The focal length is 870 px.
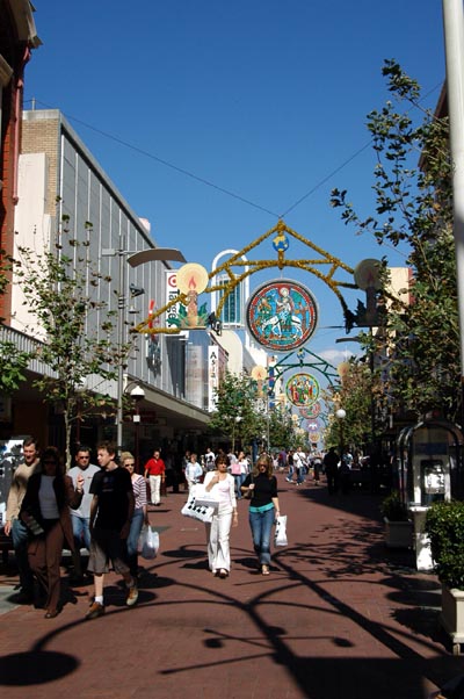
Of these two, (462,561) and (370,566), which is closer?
(462,561)

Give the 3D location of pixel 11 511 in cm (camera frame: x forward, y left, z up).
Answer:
(1052, 268, -196)

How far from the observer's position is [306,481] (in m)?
55.0

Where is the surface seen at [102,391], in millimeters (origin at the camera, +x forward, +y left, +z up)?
(26859, 4003, -1311)

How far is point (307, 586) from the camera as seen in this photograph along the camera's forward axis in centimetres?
1130

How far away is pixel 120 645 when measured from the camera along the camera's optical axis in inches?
315

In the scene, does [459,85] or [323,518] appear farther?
[323,518]

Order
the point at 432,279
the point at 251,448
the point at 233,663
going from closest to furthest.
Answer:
the point at 233,663, the point at 432,279, the point at 251,448

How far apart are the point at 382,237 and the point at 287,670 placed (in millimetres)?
6172

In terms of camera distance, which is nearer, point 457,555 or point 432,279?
point 457,555

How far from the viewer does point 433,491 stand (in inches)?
552

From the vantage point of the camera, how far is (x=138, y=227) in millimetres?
41656

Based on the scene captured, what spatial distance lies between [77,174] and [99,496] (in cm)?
2166

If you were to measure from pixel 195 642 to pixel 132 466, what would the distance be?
3361 mm

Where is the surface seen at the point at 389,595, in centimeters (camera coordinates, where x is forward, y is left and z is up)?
(1060, -192, -300)

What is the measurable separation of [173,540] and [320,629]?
8709 millimetres

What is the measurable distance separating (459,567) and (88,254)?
24.8 meters

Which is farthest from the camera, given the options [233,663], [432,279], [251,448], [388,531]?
[251,448]

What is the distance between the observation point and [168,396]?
3900 cm

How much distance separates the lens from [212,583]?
1167cm

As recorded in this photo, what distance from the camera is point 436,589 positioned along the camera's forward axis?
11078mm

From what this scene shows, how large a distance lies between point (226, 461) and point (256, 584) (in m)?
2.15

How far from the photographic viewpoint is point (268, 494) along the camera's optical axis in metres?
12.6
